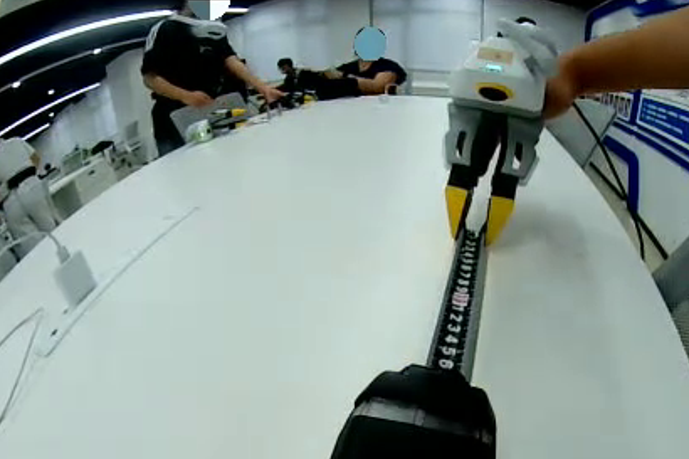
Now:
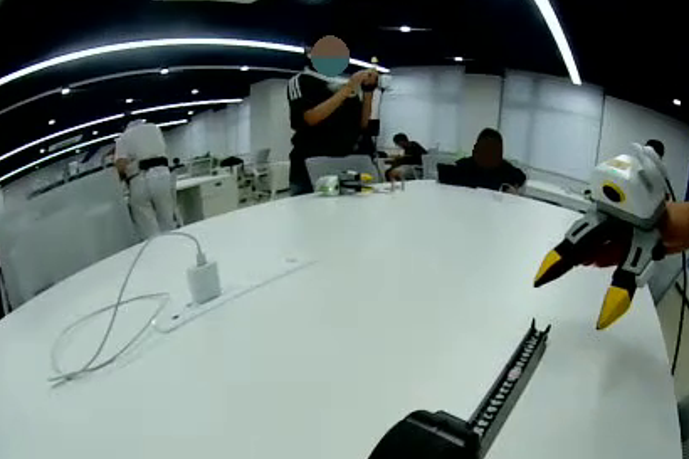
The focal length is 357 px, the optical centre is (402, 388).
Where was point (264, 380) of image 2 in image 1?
[158, 376]
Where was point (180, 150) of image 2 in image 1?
[50, 154]
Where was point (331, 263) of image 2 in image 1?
[212, 206]
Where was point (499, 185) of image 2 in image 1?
[384, 89]
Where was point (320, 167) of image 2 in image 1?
[187, 116]
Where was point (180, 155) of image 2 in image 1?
[51, 159]
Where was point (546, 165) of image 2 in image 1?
[428, 65]
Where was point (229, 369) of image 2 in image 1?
[117, 375]
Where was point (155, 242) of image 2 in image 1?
[27, 258]
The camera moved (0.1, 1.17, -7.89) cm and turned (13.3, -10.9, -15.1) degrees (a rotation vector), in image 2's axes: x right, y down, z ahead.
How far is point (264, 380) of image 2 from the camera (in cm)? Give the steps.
Match in image 1: (158, 376)
Lens distortion: too large to triangulate
Estimated depth ≈ 31.8 cm
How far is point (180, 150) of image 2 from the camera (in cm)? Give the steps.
Match in image 1: (50, 154)
Lens distortion: too large to triangulate
Estimated depth ≈ 449.7 cm
